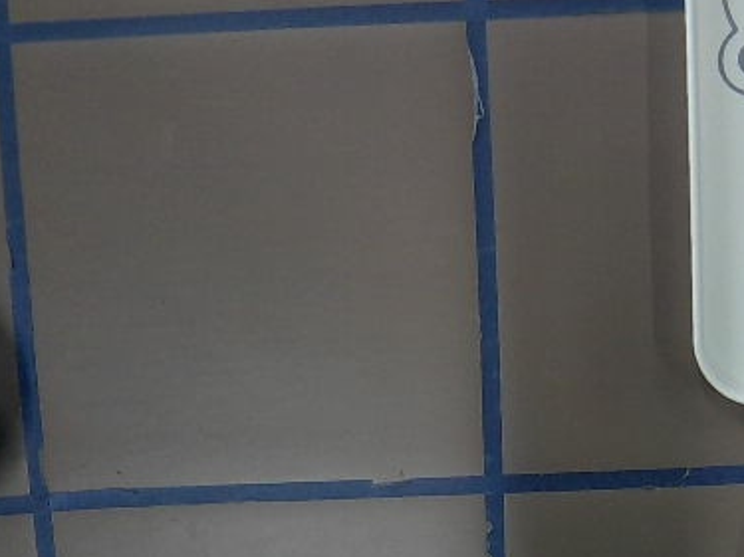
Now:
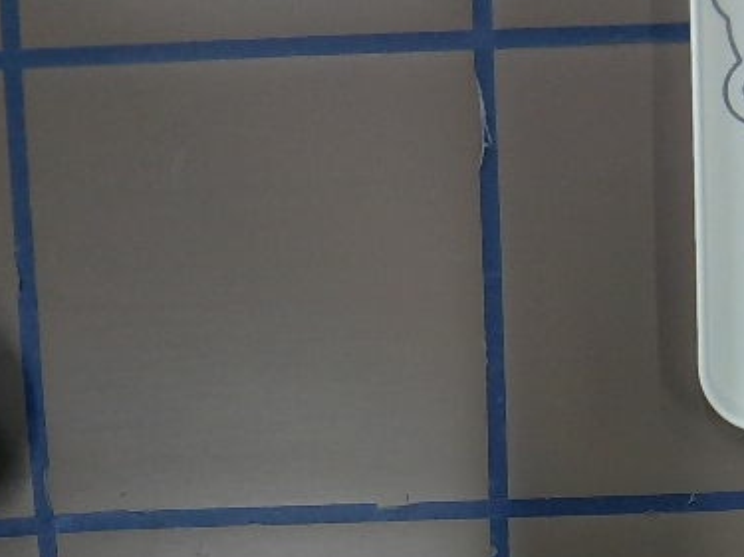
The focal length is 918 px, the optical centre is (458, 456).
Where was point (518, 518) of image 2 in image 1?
[514, 494]
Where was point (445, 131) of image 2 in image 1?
[438, 104]
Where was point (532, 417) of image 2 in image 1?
[527, 392]
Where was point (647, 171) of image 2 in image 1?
[642, 143]
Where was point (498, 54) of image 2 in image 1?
[491, 25]
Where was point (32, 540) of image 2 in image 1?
[28, 518]
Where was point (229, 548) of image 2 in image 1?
[224, 525]
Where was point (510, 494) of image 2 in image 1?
[506, 470]
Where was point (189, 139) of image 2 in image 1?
[180, 114]
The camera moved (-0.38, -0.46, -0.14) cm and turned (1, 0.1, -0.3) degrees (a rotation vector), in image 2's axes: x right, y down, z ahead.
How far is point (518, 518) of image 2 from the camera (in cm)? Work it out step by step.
In image 1: (514, 494)
Lens distortion: small
With the camera's turn undone = (514, 494) rotated by (-1, -0.1, 0.3) degrees = (512, 510)
Parallax in y = 510 - 518 = -8 px, too small to triangulate
Depth ~ 48.5 cm
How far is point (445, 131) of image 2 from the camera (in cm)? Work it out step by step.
In image 1: (438, 104)
Lens distortion: small
With the camera's turn undone = (438, 104) rotated by (-1, -0.1, 0.3) degrees = (438, 122)
Parallax in y = 122 - 131 = -9 px, too small to triangulate
Depth ~ 46.9 cm
